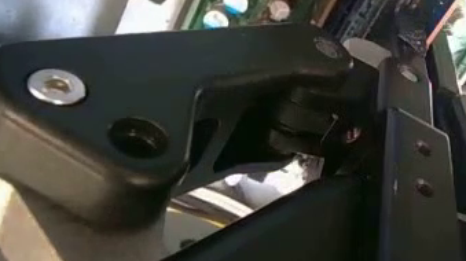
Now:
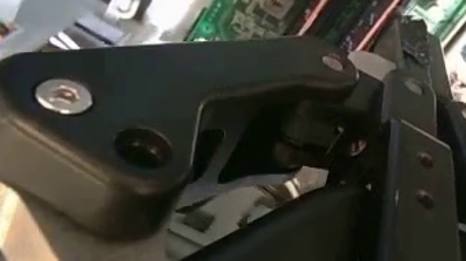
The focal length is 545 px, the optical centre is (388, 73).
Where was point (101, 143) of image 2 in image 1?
on the gripper
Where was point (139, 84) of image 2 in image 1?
on the gripper
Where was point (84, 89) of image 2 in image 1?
on the gripper
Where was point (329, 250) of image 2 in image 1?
on the gripper
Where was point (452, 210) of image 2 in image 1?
on the gripper
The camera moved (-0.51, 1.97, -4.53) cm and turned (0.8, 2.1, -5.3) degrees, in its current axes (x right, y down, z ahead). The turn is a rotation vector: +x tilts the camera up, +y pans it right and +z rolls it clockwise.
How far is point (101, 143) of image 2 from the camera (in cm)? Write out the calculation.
Same point in image 1: it moves with the camera, so can't triangulate
Depth ≈ 6.6 cm
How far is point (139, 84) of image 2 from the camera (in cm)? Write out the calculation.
Same point in image 1: it moves with the camera, so can't triangulate
Depth ≈ 7.8 cm
